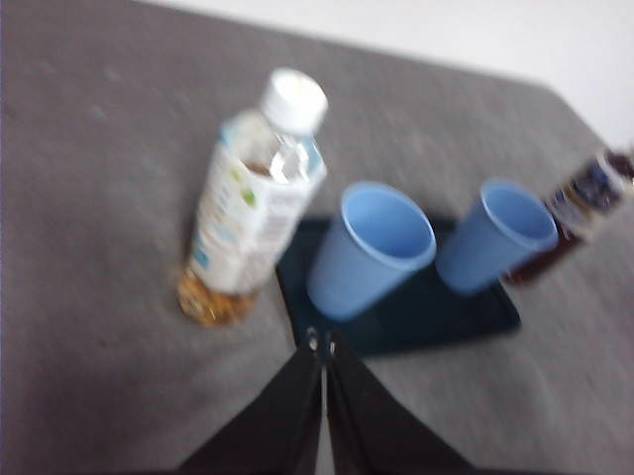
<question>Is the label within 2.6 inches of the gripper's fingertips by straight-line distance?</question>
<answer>No</answer>
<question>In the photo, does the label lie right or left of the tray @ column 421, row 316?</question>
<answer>Left</answer>
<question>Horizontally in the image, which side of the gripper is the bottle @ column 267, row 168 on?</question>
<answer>Left</answer>
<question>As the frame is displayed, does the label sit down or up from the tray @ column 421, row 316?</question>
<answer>Up</answer>
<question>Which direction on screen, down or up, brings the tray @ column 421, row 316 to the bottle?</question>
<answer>Up</answer>
